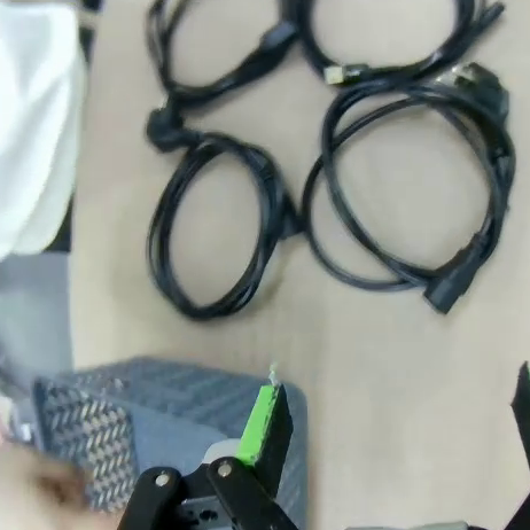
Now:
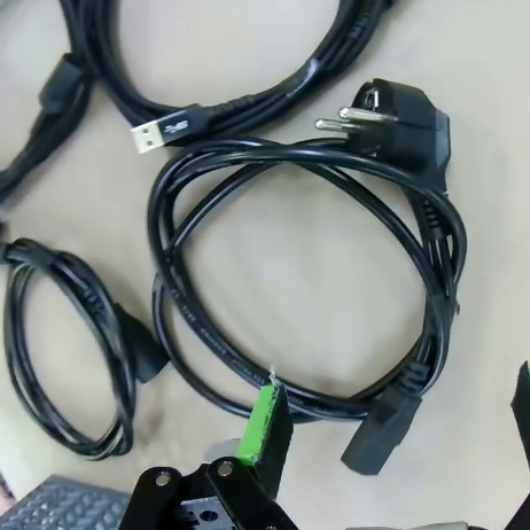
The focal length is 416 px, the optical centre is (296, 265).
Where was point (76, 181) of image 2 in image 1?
[262, 104]
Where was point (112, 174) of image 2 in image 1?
[293, 102]
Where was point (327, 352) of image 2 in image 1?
[420, 235]
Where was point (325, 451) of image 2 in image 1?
[403, 321]
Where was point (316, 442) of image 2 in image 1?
[398, 312]
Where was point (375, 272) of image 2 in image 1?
[459, 182]
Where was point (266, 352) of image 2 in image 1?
[376, 230]
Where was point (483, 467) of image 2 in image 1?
[523, 357]
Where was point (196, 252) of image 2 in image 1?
[343, 157]
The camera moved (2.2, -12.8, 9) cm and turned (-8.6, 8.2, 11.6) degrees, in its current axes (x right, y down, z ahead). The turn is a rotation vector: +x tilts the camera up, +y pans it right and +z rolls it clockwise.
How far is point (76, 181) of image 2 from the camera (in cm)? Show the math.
Same point in image 1: (262, 104)
Lens distortion: too large to triangulate
Estimated depth ≈ 22.4 cm
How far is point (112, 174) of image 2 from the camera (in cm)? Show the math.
Same point in image 1: (293, 102)
Lens distortion: too large to triangulate
Estimated depth ≈ 21.8 cm
